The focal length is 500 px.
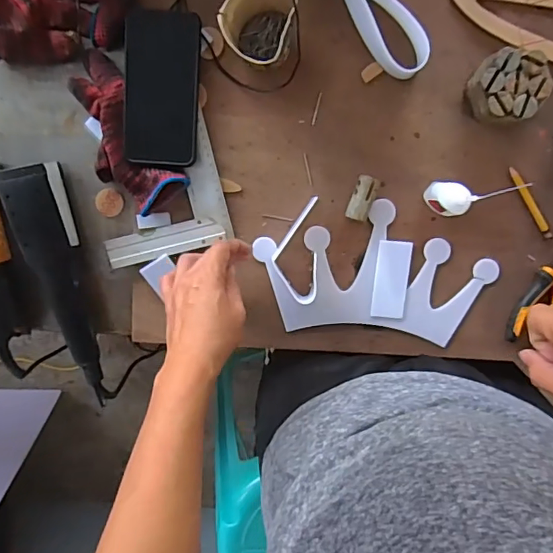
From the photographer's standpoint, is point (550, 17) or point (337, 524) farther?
point (550, 17)

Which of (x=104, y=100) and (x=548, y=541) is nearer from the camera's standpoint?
(x=548, y=541)

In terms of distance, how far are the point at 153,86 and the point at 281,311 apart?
0.292 meters

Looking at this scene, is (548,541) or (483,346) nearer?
(548,541)

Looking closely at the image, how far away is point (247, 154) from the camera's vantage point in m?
0.581

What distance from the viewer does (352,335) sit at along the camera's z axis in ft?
2.026

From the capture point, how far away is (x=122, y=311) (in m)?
0.643

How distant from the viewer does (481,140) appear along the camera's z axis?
57.2cm

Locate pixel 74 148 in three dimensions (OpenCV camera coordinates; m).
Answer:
(-0.245, -0.155, 0.605)

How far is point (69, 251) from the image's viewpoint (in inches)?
22.60

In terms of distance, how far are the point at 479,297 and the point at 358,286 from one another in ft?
0.478

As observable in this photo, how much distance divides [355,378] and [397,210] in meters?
0.204

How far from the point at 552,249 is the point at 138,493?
0.511 meters

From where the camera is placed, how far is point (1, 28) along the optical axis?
0.558 meters

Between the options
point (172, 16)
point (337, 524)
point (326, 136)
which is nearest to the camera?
point (337, 524)

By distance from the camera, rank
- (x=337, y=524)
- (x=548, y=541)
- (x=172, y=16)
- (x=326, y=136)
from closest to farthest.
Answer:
1. (x=548, y=541)
2. (x=337, y=524)
3. (x=172, y=16)
4. (x=326, y=136)

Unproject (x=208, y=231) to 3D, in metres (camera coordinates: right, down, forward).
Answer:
(-0.079, -0.052, 0.583)

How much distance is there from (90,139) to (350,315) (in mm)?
374

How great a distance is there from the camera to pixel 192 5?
0.554 meters

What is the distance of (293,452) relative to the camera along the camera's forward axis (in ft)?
1.612

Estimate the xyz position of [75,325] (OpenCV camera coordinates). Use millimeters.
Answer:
(-241, 59, 599)

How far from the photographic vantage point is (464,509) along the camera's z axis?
0.289m

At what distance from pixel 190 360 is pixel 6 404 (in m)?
1.201
